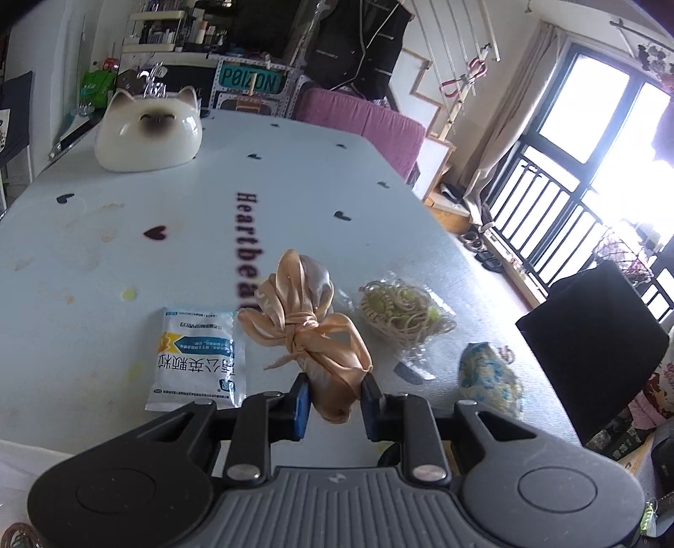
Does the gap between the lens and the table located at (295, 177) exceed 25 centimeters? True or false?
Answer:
True.
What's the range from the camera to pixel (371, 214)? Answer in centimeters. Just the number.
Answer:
47
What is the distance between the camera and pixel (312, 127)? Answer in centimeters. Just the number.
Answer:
76
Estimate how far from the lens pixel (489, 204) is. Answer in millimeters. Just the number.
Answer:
2534
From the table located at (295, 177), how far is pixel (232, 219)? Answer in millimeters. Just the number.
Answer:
183
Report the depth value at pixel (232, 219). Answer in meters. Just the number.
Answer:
0.35
